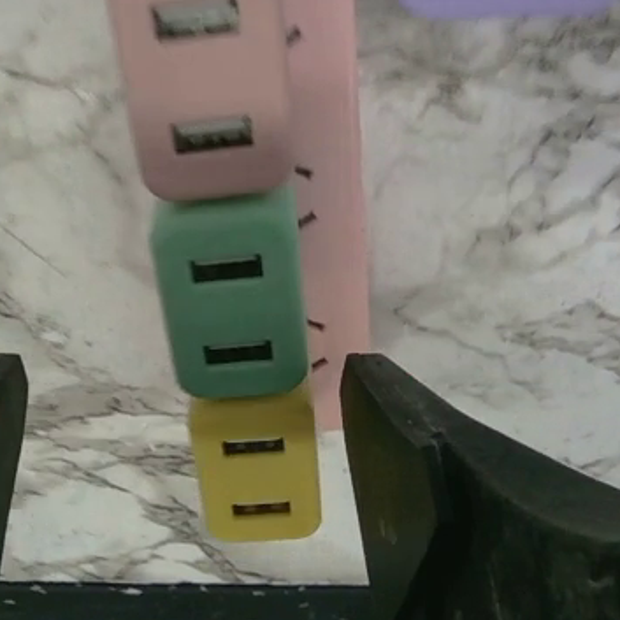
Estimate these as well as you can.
Question: Not the length, the width: how wide is the green plug @ (230, 297)?
Answer: 1.0 in

Question: how wide would u say the yellow plug @ (255, 468) is
Answer: 1.0 in

Question: I'd like to know the distance between the green plug @ (230, 297) and the pink plug @ (195, 67).
Answer: 1.6 in

Question: From the camera, how far is the pink strip @ (332, 113)?
Answer: 6.4 in

Question: depth of the yellow plug @ (255, 468)
Answer: 6.1 in

